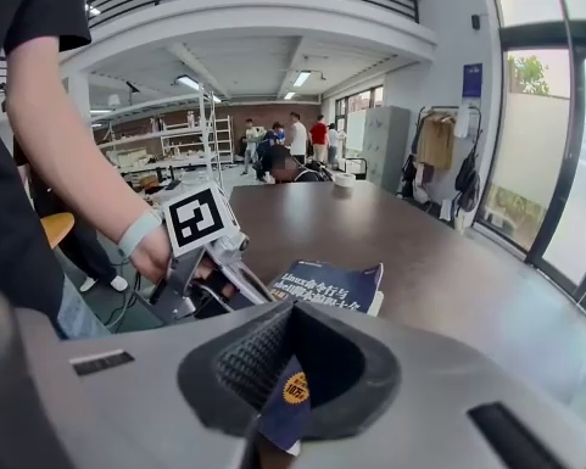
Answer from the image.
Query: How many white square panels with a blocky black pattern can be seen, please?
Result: Just one
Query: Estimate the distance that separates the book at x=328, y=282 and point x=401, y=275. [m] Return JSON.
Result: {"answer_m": 0.19}
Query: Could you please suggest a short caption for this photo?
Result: A person works with a hand-held device at a large brown table in a busy workshop.
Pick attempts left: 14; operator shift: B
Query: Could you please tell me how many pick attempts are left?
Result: 14 pick attempts
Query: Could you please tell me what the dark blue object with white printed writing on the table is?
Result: It is a book with Chinese writing on its cover.
